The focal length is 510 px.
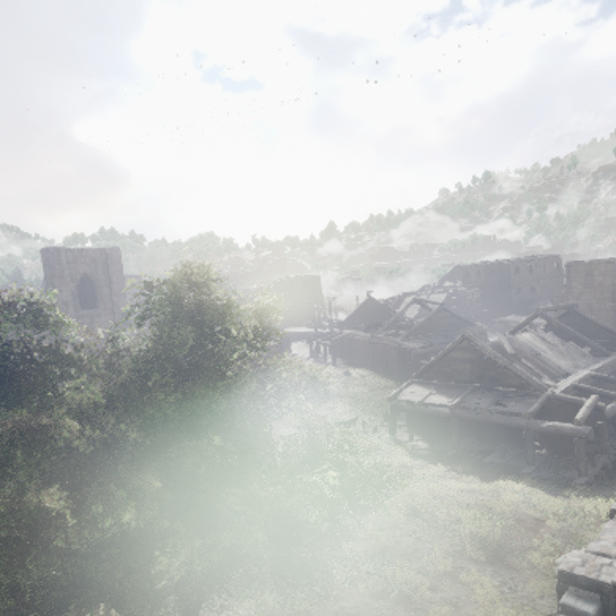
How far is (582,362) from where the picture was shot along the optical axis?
3155 centimetres

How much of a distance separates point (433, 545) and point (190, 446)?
44.6 ft

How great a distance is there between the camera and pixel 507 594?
1548cm

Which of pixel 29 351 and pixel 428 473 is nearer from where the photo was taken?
pixel 29 351

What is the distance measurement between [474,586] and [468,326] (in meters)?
33.7

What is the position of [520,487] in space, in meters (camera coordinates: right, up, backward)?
(9.54, -8.21, -22.62)

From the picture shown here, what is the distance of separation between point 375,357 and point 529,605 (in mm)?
33799

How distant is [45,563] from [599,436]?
26.0 metres

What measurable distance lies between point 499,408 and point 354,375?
763 inches

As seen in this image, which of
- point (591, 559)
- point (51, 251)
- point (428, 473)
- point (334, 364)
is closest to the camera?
point (591, 559)

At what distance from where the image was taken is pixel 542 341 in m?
32.5

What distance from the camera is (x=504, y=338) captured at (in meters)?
31.4

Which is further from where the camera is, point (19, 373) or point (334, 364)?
point (334, 364)

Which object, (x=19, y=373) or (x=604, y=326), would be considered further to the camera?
(x=604, y=326)

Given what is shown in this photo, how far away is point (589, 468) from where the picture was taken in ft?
79.9

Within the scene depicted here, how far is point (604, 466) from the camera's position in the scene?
81.3 ft

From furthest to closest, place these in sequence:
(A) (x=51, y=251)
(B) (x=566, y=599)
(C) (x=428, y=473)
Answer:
(A) (x=51, y=251) > (C) (x=428, y=473) > (B) (x=566, y=599)

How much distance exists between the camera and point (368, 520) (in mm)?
18887

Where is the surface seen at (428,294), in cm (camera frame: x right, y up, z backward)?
(1560, 131, -6676)

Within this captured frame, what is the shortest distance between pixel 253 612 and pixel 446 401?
18.3 meters

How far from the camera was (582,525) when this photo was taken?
1970cm

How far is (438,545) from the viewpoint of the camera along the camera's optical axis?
17757 mm

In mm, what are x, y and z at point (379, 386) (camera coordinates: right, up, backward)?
(6044, -6907, -42873)
